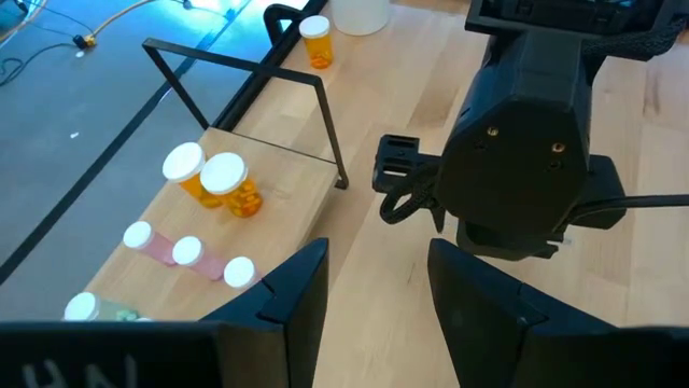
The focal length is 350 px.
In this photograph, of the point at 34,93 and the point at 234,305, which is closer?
the point at 234,305

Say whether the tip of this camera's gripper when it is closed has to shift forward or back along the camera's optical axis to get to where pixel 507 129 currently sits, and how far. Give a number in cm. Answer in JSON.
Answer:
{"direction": "forward", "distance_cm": 2.8}

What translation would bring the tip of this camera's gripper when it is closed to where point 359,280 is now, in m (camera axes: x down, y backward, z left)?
(0.074, -0.280, -0.003)

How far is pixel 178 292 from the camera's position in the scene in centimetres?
35.8

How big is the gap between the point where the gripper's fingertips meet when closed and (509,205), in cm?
8.6

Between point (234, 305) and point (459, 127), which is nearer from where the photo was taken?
point (234, 305)

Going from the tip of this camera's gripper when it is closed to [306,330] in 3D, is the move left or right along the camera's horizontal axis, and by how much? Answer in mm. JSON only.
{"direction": "left", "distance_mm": 19}

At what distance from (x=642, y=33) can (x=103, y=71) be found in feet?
8.313

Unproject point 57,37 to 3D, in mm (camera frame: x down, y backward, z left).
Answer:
(-1050, -2260, 1900)

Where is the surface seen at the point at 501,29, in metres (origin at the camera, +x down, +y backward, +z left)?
(-0.079, -0.162, -0.072)

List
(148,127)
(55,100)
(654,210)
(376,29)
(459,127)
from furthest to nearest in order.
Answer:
(55,100), (148,127), (376,29), (654,210), (459,127)

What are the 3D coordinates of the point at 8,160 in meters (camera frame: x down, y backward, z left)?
(-0.191, -1.764, 1.735)

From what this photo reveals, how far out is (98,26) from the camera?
2275mm

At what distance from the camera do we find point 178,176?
0.346m

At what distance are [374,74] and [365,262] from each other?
0.308 m

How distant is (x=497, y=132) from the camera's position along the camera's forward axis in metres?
0.140

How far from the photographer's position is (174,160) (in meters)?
0.356

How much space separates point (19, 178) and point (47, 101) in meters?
0.526

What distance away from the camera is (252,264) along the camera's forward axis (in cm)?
29.8

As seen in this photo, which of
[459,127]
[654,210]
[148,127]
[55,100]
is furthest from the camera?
[55,100]

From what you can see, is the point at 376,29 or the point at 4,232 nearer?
the point at 376,29

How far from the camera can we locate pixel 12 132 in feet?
6.102

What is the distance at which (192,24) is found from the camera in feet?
7.135

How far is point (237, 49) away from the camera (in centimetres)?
200.2

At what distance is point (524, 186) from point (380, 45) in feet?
1.633

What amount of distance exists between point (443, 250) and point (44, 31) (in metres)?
3.214

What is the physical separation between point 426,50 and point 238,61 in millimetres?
358
